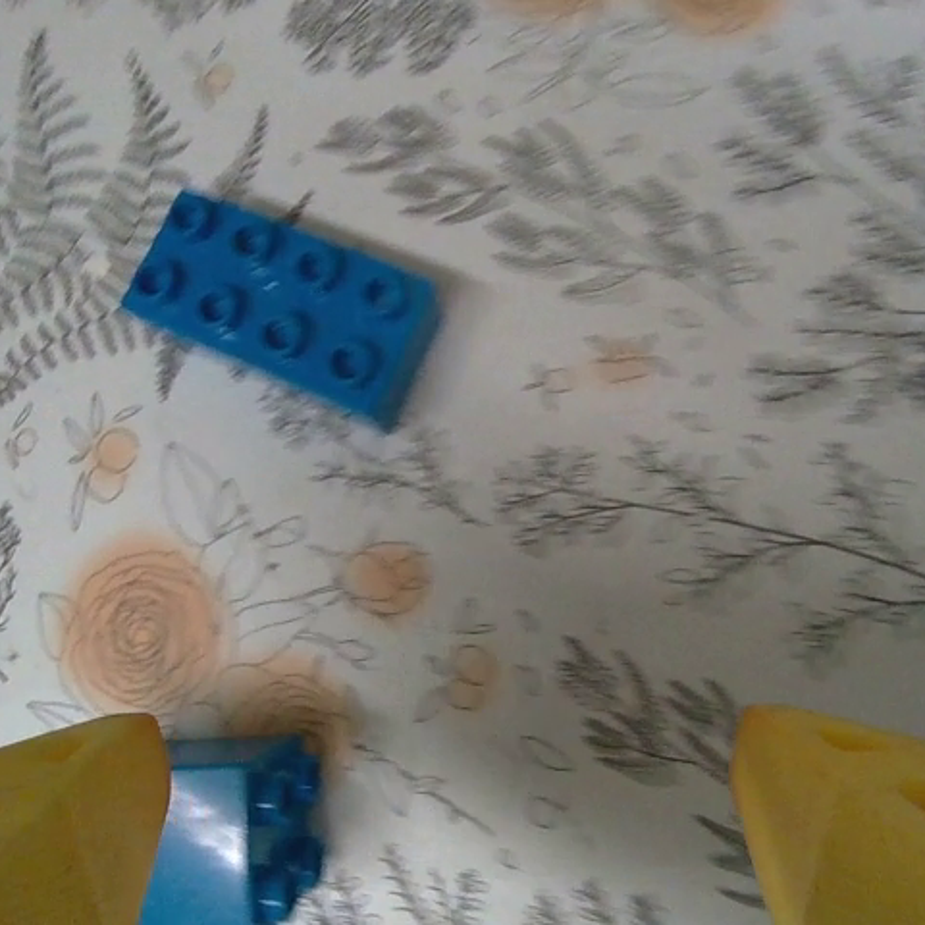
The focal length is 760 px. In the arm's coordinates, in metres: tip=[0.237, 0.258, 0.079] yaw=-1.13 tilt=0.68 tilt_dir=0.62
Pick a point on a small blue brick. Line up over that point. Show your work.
Small blue brick: pixel (236, 848)
Where the gripper would land: (494, 704)
Gap right in the picture ≈ -0.043 m
Gap up in the picture ≈ -0.022 m
Picture right, in the arm's axes = (cos(yaw), sin(yaw)) = (cos(-1.13), sin(-1.13)) = (0.427, -0.904)
Picture up, in the arm's axes = (-sin(yaw), cos(yaw)) = (0.904, 0.427)
Move = gap right · picture right + gap up · picture up = -0.043 · (0.427, -0.904) + (-0.022) · (0.904, 0.427) = (-0.038, 0.029) m
New position = tip + move = (0.237, 0.258) + (-0.038, 0.029) = (0.199, 0.287) m
Length of the move = √((-0.038)² + 0.029²) = 0.048 m
Lined up before moving (within 0.02 m)? 0.048 ≥ 0.02, so no
